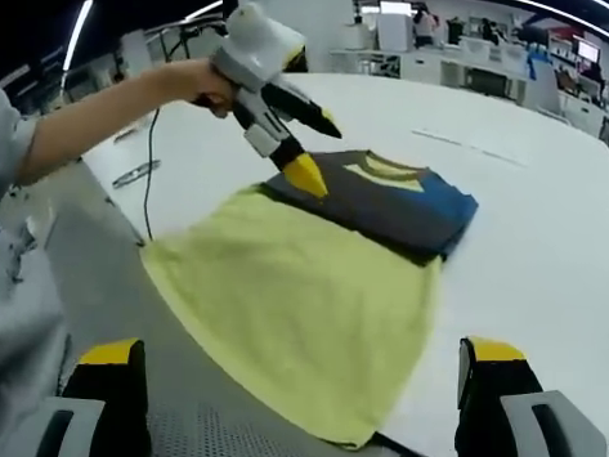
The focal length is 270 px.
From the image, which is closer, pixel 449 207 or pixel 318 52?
pixel 449 207

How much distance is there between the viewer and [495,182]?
404 millimetres

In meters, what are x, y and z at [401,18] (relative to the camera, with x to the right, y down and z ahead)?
(0.870, -1.869, 1.783)

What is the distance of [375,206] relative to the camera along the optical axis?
0.385m

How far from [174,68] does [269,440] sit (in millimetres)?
355

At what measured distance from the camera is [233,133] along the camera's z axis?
2.347 ft

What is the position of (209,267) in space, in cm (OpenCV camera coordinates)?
(-12.4, 5.1, 33.7)

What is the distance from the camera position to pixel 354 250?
1.088 ft

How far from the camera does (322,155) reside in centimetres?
53.1

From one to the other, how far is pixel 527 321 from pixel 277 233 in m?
0.338

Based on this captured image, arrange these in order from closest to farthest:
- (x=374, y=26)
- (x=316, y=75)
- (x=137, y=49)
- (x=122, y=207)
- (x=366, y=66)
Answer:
(x=122, y=207)
(x=316, y=75)
(x=374, y=26)
(x=366, y=66)
(x=137, y=49)

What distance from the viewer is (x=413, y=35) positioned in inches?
79.18

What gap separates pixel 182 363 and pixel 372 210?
31.0cm

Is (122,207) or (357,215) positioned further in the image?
(122,207)

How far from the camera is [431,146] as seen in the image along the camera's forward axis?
1.722 ft

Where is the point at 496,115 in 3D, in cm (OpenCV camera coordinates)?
(62.1, -36.2, 66.3)

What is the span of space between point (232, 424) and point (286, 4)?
3.401m

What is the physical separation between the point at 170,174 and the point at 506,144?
2.675 feet

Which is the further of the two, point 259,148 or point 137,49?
point 137,49

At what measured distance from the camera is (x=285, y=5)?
7.516 ft

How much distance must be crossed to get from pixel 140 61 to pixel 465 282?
275.72 inches

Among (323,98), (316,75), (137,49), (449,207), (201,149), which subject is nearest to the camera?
(449,207)

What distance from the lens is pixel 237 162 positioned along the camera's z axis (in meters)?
0.563
